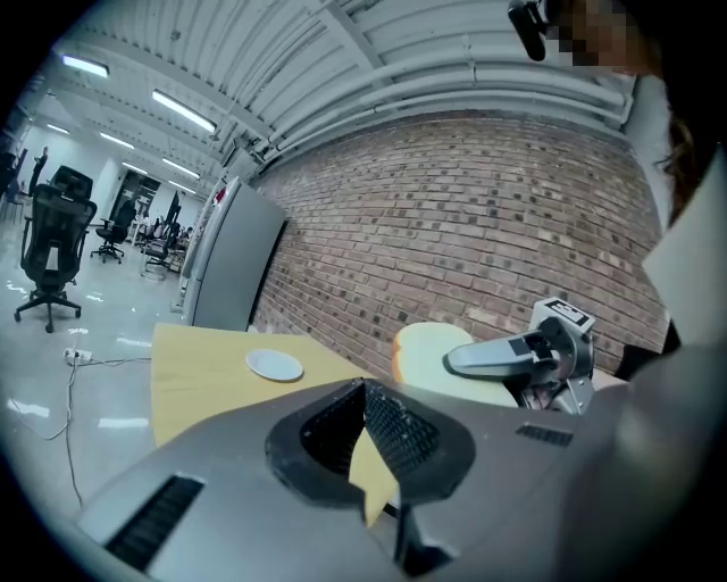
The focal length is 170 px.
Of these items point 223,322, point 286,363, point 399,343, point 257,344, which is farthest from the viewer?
point 223,322

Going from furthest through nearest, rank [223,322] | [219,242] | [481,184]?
[223,322] → [219,242] → [481,184]

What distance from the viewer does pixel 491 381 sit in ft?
0.415

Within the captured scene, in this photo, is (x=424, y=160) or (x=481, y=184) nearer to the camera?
(x=481, y=184)

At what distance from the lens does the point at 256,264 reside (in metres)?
1.399

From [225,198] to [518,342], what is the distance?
1711 mm

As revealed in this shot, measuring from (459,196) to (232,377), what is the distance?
1139 millimetres

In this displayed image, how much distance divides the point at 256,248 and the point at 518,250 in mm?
1805

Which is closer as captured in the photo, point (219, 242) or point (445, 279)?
point (445, 279)

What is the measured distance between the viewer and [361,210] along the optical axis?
42.07 inches

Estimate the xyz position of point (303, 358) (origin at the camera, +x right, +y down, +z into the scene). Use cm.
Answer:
(-20.6, 23.6, 55.4)

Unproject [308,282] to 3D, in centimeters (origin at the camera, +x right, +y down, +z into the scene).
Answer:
(-39.3, -5.9, 119.2)

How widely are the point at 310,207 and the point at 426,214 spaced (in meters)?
1.048

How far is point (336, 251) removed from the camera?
1.104 meters

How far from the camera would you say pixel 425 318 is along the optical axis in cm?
73.5

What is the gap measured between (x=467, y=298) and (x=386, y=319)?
1.254 feet

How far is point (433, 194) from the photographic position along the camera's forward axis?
83.0 centimetres

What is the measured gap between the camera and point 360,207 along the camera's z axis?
3.543ft

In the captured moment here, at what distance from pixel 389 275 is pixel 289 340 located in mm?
563

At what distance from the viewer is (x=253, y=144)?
7.337ft

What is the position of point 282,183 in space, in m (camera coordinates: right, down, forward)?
(-1.096, -1.451, 1.974)

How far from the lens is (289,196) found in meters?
1.730

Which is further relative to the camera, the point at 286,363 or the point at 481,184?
the point at 481,184
